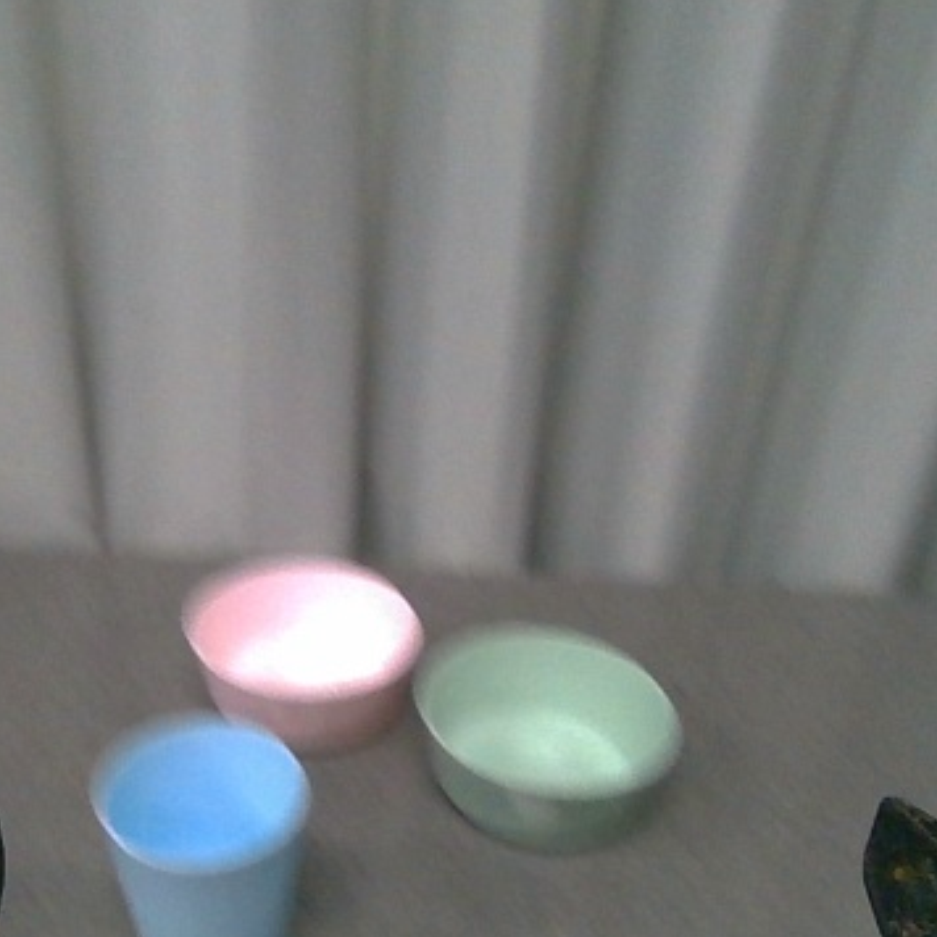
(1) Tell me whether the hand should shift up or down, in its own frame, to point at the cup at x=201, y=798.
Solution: Down.
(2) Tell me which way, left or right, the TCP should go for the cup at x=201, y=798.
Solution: Left.
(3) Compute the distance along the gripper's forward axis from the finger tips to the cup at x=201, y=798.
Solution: 25.3 cm.
